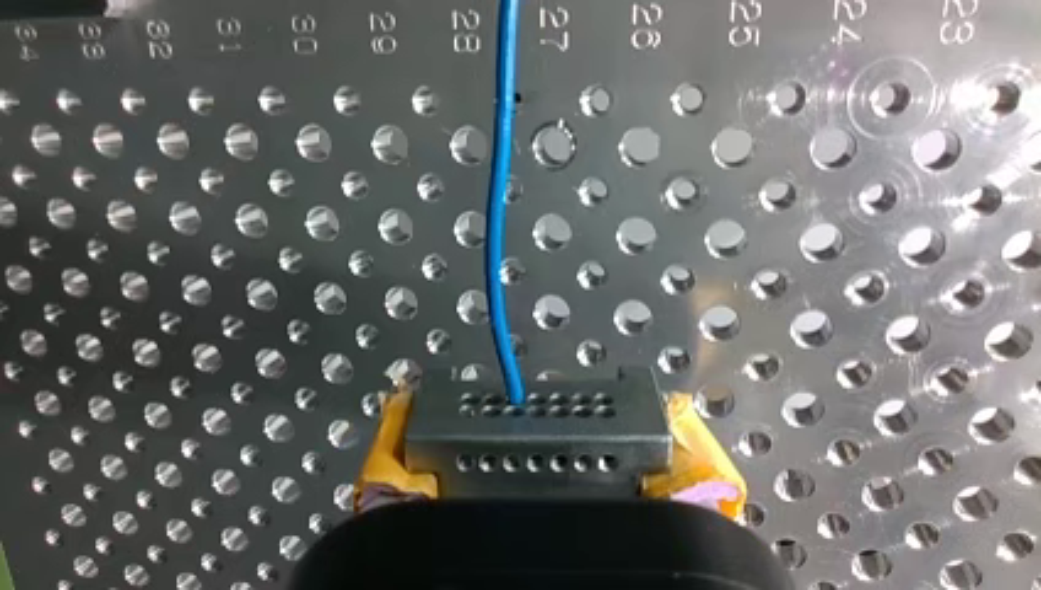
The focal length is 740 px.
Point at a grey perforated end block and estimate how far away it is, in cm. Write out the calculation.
Position in the image: (568, 446)
Endpoints: (408, 432), (669, 432)
Size in the image = 669 - 408 = 261 px
Actual size ≈ 4.0 cm
Depth = focal length · actual size / size in the image = 740 · 4.0 / 261 = 11.3 cm
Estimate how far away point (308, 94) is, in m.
0.179
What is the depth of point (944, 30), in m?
0.144
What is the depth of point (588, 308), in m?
0.179
